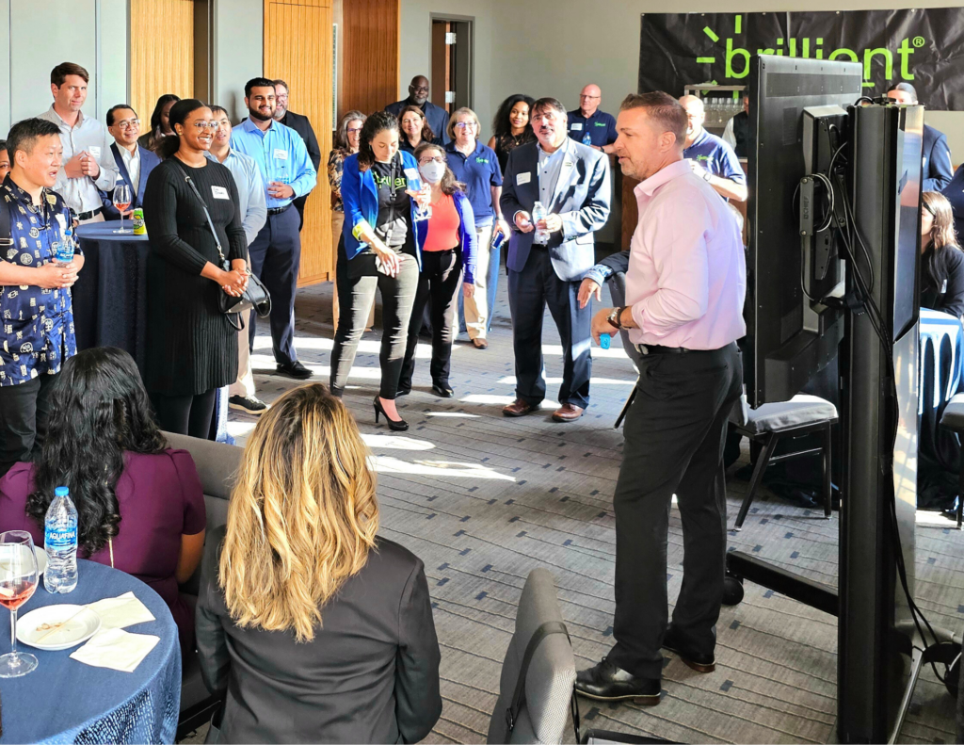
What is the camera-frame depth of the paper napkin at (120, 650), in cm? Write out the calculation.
Opposite edges: (70, 656), (159, 638)
Physical size parallel to the image plane ~ 16.0 cm
Apparent size = sqrt((159 - 70)**2 + (656 - 638)**2) = 91 px
Focal length ~ 1000 px
Depth = focal length * physical size / apparent size = 1000 * 16.0 / 91 = 175.8 cm
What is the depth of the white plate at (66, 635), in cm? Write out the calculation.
Opposite edges: (15, 630), (101, 623)
Physical size parallel to the image plane ~ 15.6 cm
Apparent size = sqrt((101 - 15)**2 + (630 - 623)**2) = 86 px
Depth = focal length * physical size / apparent size = 1000 * 15.6 / 86 = 181.4 cm
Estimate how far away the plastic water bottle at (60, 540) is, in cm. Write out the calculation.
Opposite edges: (60, 485), (60, 593)
Physical size parallel to the image plane ~ 21.1 cm
Apparent size = 593 - 485 = 108 px
Depth = focal length * physical size / apparent size = 1000 * 21.1 / 108 = 195.4 cm
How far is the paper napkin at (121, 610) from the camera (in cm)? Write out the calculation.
Opposite edges: (100, 628), (152, 614)
Physical size parallel to the image plane ~ 10.1 cm
Apparent size = sqrt((152 - 100)**2 + (628 - 614)**2) = 54 px
Depth = focal length * physical size / apparent size = 1000 * 10.1 / 54 = 187.0 cm
